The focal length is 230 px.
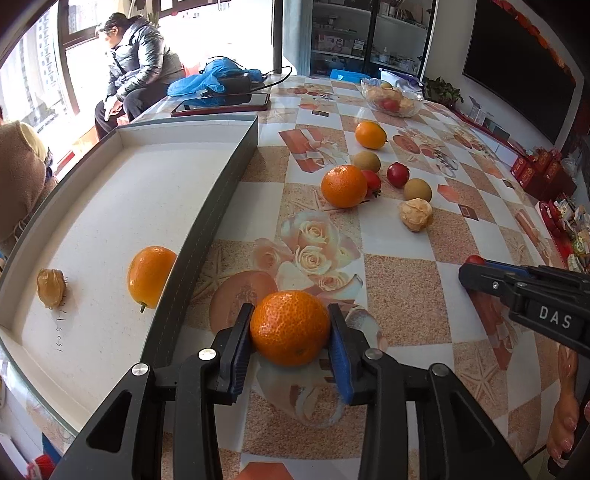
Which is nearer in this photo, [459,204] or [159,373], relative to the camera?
[159,373]

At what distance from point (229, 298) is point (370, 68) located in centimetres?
195.3

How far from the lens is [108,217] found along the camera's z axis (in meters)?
0.160

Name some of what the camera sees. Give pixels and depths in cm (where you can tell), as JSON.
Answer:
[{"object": "papery husked fruit", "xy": [51, 288]}, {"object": "mandarin", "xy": [290, 327], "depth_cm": 8.8}, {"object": "shallow tray", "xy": [205, 237], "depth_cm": 13.8}]

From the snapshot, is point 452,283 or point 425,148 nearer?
point 452,283

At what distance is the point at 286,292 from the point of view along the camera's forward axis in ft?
0.335

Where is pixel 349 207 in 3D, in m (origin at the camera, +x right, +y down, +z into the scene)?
(0.042, -0.025, 0.172)

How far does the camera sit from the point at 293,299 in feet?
0.318

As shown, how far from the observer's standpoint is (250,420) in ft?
0.286

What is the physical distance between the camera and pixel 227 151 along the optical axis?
0.224 meters

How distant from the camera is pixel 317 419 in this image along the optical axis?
9.0 centimetres

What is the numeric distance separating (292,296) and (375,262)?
79 millimetres

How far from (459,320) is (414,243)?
0.231 ft

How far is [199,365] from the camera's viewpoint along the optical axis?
66 millimetres

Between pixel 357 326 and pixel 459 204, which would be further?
pixel 459 204

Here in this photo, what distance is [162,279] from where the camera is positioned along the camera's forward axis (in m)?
0.101

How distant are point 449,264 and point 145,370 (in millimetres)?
206

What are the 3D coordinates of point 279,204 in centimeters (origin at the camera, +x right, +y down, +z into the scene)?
(-1.2, -2.8, 18.0)
